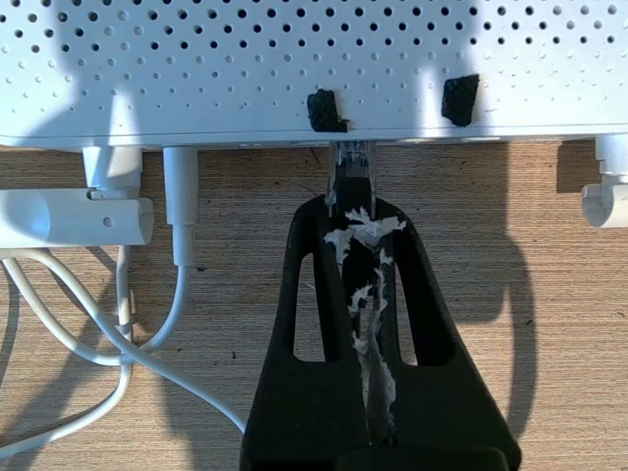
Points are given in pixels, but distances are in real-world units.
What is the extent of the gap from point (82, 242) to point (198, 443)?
73 mm

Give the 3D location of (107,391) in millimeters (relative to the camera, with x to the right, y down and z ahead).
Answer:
(-62, 47, 144)

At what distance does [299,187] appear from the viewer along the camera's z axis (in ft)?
0.463

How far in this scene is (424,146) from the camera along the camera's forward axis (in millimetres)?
143

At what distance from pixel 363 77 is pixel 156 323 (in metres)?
0.091

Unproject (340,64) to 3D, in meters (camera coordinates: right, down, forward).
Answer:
(0.005, -0.036, 0.103)

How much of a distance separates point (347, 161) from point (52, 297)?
0.095 m

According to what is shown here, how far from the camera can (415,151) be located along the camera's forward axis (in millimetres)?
143

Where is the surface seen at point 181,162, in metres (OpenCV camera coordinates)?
(-0.033, -0.018, 0.122)

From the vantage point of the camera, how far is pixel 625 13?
105mm

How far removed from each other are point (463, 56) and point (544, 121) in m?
0.024

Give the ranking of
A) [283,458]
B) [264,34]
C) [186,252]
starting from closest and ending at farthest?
[283,458] → [264,34] → [186,252]

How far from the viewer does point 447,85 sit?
104 mm

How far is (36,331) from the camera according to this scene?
141mm

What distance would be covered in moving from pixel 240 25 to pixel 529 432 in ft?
0.483

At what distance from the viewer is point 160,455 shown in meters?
0.148

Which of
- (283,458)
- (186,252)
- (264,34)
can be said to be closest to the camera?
(283,458)

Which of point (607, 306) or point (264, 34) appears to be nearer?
point (264, 34)

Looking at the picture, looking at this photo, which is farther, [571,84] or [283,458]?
[571,84]

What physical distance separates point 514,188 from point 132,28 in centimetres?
11.2

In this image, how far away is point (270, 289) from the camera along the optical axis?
0.144 meters

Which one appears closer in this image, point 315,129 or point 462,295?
point 315,129

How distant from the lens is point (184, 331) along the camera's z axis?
14.4 centimetres
